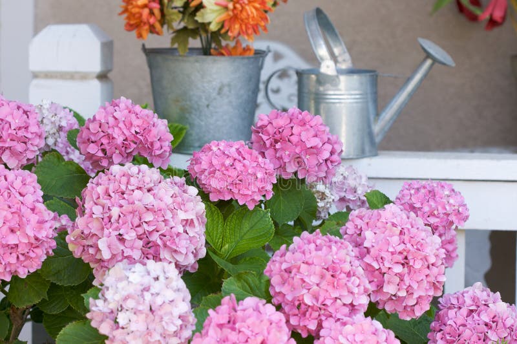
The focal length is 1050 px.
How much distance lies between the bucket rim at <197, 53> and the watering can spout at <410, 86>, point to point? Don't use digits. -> Forty-five centimetres.
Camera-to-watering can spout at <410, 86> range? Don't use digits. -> Two hundred twenty centimetres.
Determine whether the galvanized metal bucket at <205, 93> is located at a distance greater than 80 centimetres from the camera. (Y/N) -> Y.
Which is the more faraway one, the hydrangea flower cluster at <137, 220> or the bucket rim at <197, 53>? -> The bucket rim.
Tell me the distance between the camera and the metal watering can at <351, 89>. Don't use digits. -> Two hundred eleven centimetres.
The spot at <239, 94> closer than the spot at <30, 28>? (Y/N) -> Y.
